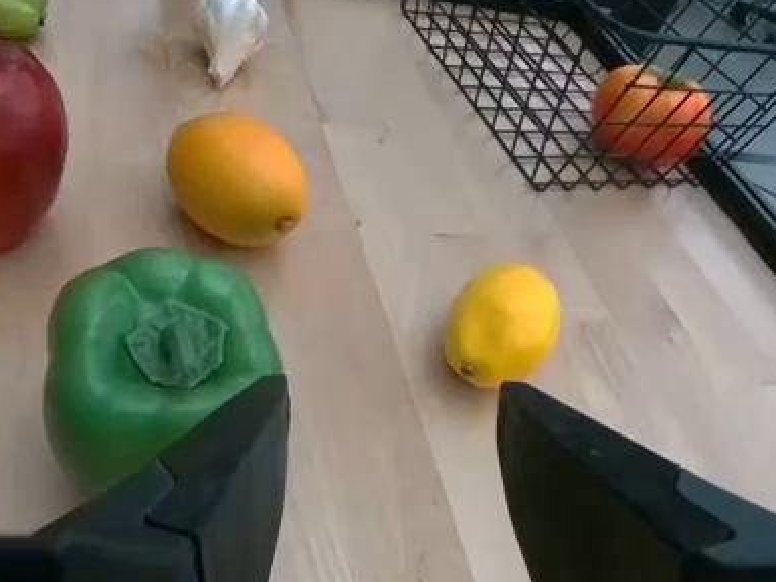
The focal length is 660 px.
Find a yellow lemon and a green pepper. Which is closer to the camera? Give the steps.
Yellow lemon: pixel (506, 314), depth ≈ 29.0 cm
Green pepper: pixel (160, 330), depth ≈ 19.7 cm
Compare the depths: 19.7 < 29.0
Closer: green pepper
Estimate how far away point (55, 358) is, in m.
0.191
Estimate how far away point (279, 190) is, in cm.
30.4
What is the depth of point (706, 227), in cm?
46.4
